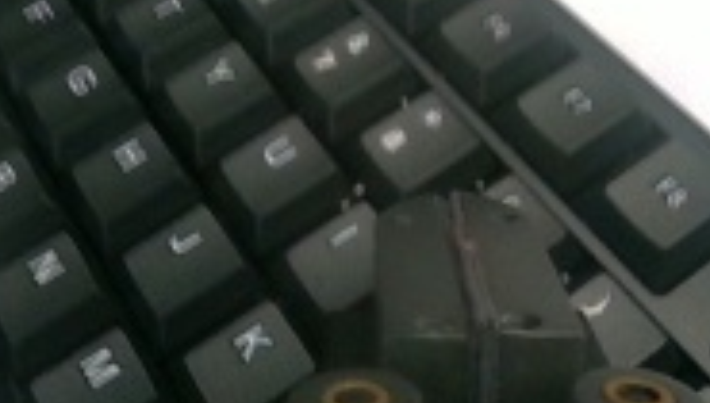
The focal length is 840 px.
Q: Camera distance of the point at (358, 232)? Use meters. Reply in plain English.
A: Somewhere near 0.116 m.
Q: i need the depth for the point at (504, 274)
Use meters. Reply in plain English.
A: I'd estimate 0.081 m.
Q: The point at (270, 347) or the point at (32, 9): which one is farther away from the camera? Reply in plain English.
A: I'd go with the point at (32, 9).
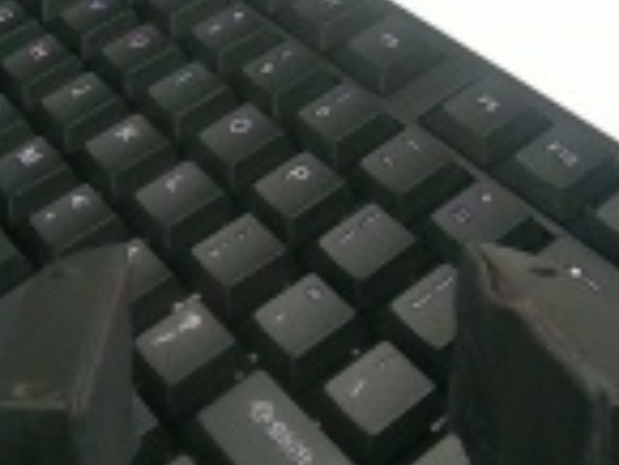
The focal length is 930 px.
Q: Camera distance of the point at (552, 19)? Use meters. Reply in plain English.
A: Somewhere near 0.247 m.
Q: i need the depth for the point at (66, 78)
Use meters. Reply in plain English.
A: I'd estimate 0.205 m.
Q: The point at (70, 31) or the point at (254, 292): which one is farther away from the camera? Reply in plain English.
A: I'd go with the point at (70, 31).
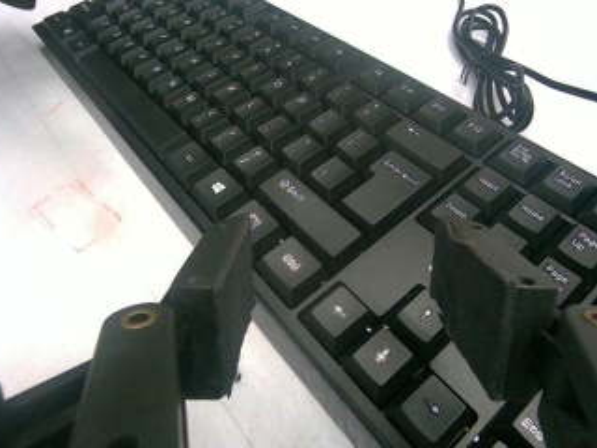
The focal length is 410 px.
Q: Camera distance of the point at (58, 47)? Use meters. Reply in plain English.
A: Somewhere near 0.259 m.
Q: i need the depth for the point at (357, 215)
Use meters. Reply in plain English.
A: I'd estimate 0.150 m.
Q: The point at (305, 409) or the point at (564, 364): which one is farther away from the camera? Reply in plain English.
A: I'd go with the point at (305, 409).
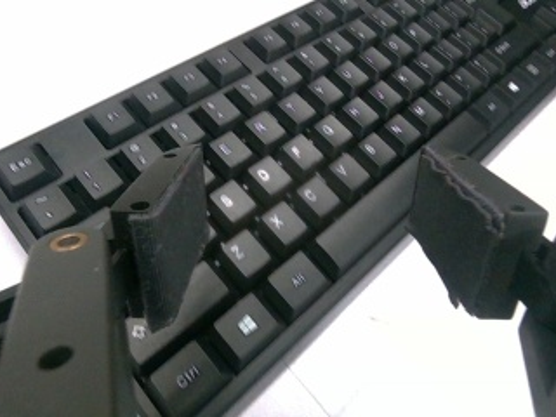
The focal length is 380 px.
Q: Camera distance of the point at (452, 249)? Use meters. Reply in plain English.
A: Somewhere near 0.090 m.
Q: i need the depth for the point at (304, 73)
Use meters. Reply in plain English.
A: I'd estimate 0.183 m.
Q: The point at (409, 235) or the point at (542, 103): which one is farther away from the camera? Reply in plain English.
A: I'd go with the point at (542, 103).
